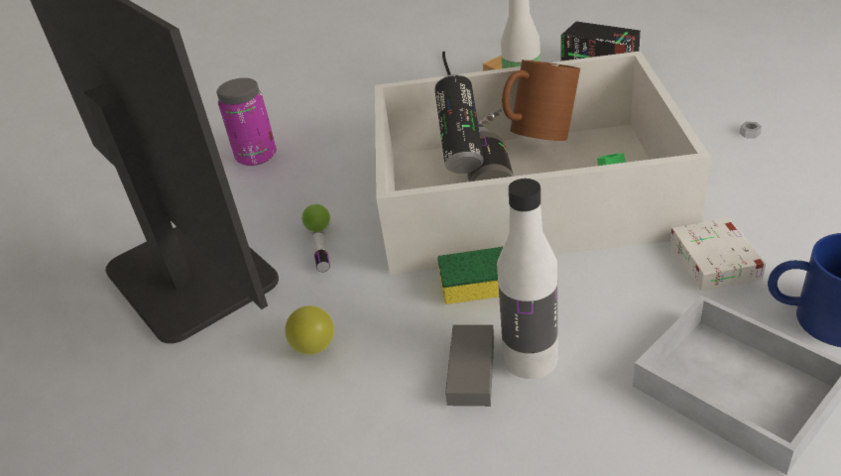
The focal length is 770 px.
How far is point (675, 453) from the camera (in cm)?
73.7
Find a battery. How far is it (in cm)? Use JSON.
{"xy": [320, 252], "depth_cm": 101.5}
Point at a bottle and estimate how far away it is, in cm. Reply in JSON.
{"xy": [528, 288], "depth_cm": 74.8}
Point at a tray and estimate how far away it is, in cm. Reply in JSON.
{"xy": [742, 381], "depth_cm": 79.2}
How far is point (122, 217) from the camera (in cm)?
116.7
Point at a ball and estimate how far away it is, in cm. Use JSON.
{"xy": [309, 330], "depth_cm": 85.9}
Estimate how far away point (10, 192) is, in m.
1.26
